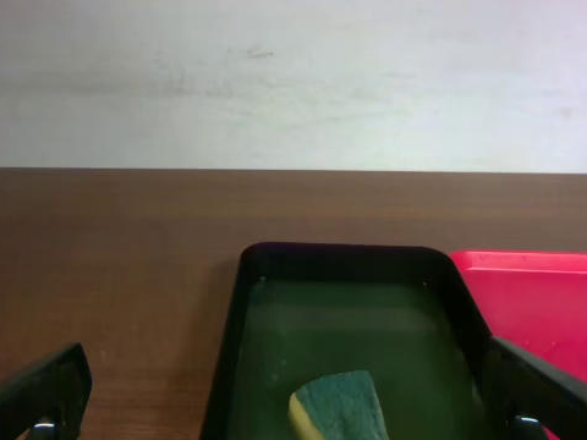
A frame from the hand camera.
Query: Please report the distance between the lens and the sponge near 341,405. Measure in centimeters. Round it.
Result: 24 cm
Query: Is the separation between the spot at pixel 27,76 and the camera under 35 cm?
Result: No
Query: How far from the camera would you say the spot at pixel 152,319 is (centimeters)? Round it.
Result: 34 cm
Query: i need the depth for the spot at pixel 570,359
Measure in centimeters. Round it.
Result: 31 cm
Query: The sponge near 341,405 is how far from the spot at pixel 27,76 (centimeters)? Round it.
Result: 61 cm
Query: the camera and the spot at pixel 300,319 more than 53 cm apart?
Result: No
